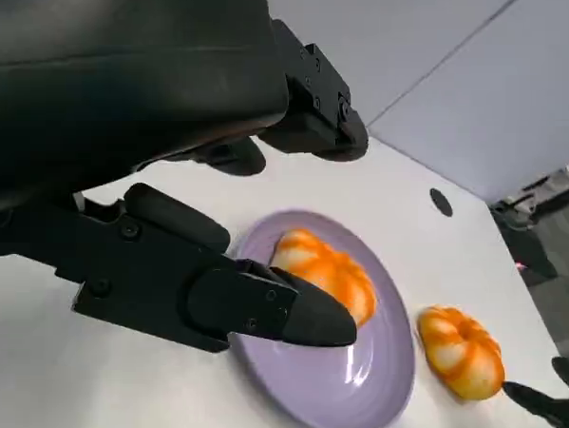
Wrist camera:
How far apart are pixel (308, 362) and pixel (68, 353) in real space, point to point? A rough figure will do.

17 centimetres

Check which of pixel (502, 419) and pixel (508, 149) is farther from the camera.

Pixel (508, 149)

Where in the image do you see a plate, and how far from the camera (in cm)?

(312, 396), 29 centimetres

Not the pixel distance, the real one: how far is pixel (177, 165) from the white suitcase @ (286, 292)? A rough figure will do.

I don't see any white suitcase in this image.

